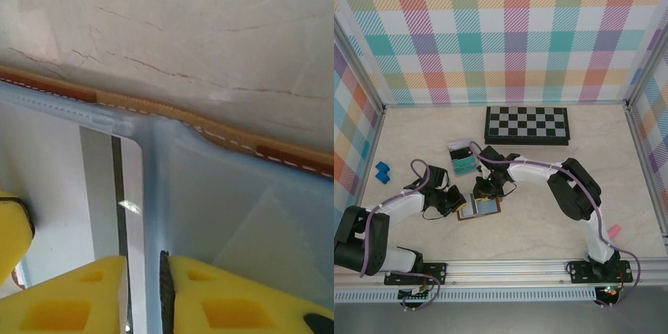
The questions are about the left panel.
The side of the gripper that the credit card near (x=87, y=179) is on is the left.
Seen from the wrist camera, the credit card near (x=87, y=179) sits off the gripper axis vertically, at 1.4 cm up.
